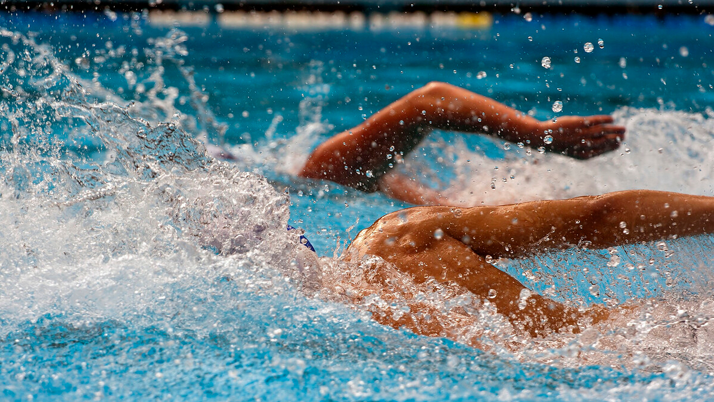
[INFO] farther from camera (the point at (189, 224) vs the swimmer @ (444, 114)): The swimmer @ (444, 114)
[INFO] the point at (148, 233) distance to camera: 1.68 metres
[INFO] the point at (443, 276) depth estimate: 1.57 metres
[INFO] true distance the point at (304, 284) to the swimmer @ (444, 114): 0.51 metres
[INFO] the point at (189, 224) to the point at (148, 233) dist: 0.08 metres
